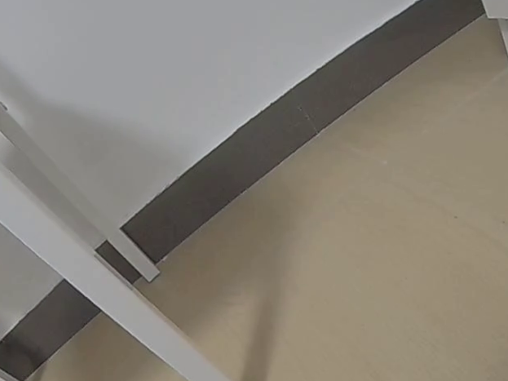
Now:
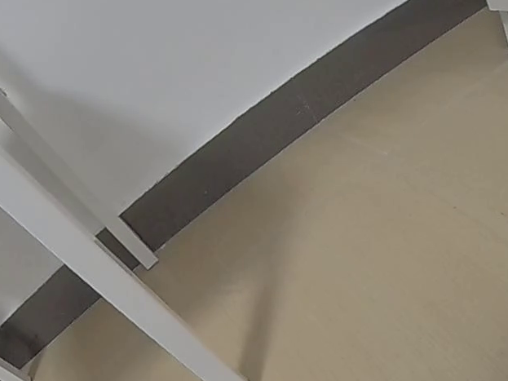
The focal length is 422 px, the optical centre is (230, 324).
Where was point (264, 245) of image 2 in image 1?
[265, 257]
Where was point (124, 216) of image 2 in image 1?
[125, 229]
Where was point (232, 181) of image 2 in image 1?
[233, 193]
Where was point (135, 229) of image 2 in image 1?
[137, 241]
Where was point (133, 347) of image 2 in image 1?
[135, 361]
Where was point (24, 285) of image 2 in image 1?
[26, 299]
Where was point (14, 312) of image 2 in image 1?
[16, 325]
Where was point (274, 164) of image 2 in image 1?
[274, 175]
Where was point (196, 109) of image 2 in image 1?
[196, 121]
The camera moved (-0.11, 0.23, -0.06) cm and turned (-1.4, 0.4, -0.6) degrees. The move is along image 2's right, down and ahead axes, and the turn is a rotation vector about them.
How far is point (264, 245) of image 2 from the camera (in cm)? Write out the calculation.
In image 1: (265, 257)
Lens distortion: small
Corrected for the turn = (265, 257) rotated by (1.4, -0.4, 0.6) degrees = (263, 247)
Parallax in y = 247 − 245 = 2 px, too small to triangulate
Depth by eye ≈ 56.4 cm
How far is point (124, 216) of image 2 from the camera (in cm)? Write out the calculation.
In image 1: (125, 229)
Lens distortion: small
Corrected for the turn = (125, 229) rotated by (1.4, -0.4, 0.6) degrees = (122, 217)
Parallax in x = 122 − 124 = -2 px, too small to triangulate
Depth by eye ≈ 68.6 cm
